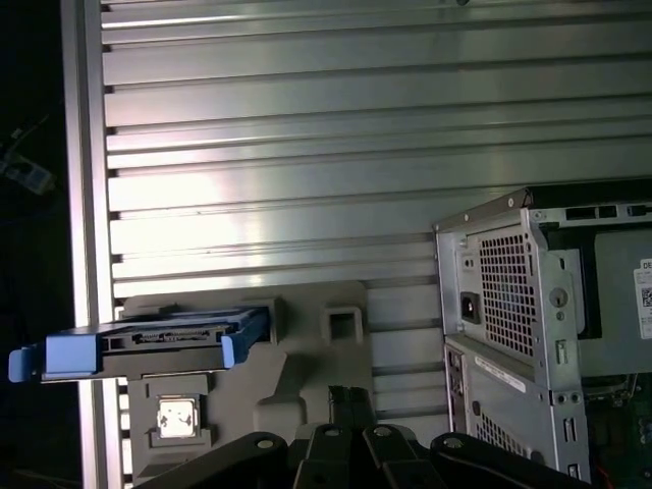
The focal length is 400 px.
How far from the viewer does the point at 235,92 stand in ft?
1.24

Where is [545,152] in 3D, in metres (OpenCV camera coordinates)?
(0.208, -0.093, 0.380)

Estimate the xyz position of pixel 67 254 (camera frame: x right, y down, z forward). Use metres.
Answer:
(-0.764, 0.013, 1.181)

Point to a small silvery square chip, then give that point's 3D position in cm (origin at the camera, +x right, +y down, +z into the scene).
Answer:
(176,418), at (-12.8, 14.4, 34.3)

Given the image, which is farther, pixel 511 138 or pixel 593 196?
pixel 511 138

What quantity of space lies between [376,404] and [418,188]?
202mm

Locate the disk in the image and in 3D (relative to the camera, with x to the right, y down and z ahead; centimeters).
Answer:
(154, 342), at (-9.1, 4.9, 21.2)

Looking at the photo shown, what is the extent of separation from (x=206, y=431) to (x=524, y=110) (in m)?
0.41

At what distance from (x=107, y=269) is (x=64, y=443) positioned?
1130 mm

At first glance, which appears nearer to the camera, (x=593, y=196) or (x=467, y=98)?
(x=593, y=196)

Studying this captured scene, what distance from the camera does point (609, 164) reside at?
0.38 meters

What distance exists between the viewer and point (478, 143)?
0.38 m

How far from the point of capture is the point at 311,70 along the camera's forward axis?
379 mm

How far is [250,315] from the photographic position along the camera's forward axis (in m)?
0.28

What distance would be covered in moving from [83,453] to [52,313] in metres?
1.00

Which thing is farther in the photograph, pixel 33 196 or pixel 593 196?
pixel 33 196

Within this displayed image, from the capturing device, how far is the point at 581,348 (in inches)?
8.34

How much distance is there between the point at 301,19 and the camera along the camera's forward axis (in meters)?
0.38

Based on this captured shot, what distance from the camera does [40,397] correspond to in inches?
46.06
